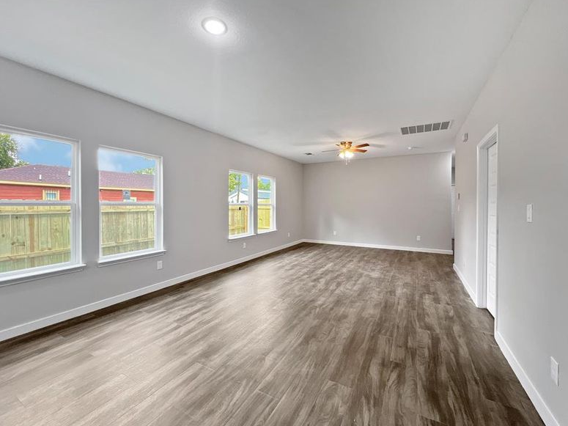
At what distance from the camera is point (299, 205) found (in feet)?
26.9

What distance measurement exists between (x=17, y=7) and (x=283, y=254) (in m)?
5.67

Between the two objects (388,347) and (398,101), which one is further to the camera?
(398,101)

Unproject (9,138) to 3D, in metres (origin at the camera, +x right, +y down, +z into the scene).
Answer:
(-2.76, -0.75, 2.40)

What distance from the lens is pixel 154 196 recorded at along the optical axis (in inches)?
147

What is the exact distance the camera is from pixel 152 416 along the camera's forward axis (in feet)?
4.93

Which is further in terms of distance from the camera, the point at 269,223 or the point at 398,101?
the point at 269,223

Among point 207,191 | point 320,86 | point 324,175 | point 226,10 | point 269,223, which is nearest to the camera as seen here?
point 226,10

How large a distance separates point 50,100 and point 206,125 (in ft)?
6.72

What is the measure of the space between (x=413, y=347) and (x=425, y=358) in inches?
6.4

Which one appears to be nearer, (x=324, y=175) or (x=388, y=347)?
(x=388, y=347)

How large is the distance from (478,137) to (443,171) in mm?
3880

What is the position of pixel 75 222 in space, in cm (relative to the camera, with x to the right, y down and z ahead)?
(-244, 11, 280)

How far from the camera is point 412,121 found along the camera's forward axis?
13.1ft

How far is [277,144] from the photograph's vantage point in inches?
221

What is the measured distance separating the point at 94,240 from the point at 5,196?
89cm

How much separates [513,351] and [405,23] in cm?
272

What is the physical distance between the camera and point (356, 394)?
170 centimetres

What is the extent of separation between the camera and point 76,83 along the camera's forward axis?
275cm

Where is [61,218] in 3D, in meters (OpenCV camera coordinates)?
(-2.55, 0.06, 2.75)

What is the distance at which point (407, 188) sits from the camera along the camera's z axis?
6.91 meters

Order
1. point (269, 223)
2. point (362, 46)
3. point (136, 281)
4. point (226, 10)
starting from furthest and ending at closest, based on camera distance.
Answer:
point (269, 223) > point (136, 281) > point (362, 46) > point (226, 10)

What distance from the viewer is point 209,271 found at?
15.1ft
